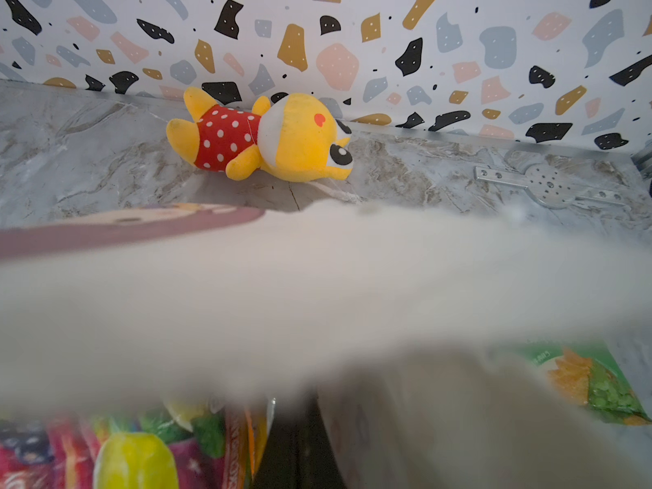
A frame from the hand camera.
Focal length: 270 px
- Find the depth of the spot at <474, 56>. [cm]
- 35.9 cm.
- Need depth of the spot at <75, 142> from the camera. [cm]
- 33.5 cm.
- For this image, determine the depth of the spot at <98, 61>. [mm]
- 358 mm.
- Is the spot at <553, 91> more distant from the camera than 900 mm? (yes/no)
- No.
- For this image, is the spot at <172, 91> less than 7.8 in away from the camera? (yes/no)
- No.
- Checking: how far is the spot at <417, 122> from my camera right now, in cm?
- 44.5 cm.
